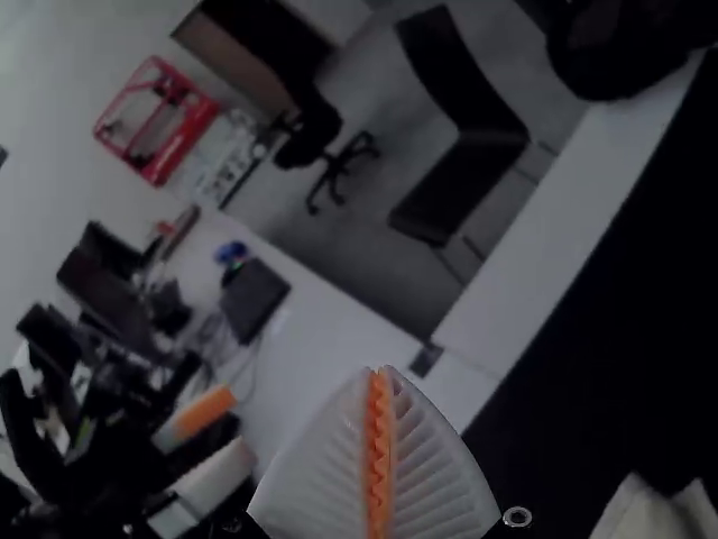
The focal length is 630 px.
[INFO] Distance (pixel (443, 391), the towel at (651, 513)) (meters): 0.4
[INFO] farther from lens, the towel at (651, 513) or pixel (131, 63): pixel (131, 63)
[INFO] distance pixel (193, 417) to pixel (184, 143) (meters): 6.3
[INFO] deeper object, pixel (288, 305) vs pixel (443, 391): pixel (288, 305)
